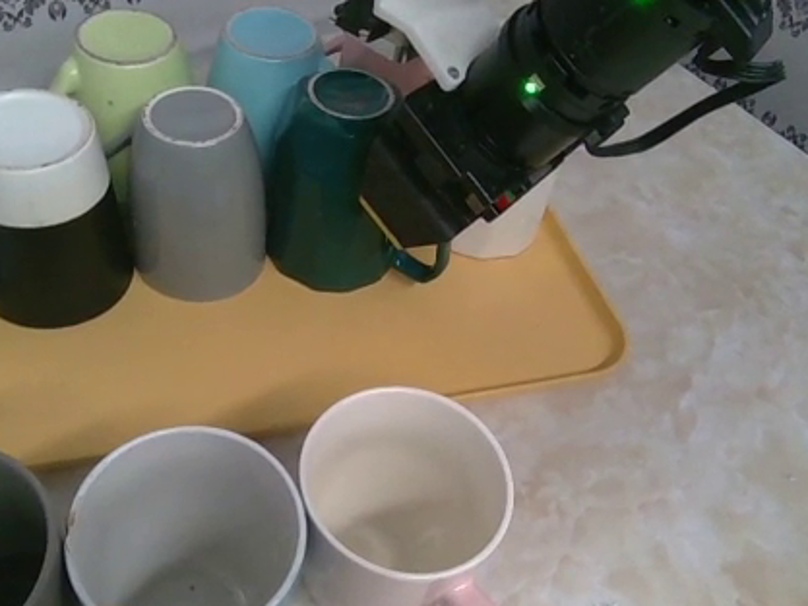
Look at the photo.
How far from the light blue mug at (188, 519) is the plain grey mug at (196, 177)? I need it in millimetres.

179 millimetres

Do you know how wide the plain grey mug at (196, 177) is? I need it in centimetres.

6.9 centimetres

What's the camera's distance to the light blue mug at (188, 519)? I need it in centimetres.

31.4 centimetres

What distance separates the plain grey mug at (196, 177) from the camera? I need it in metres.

0.391 metres

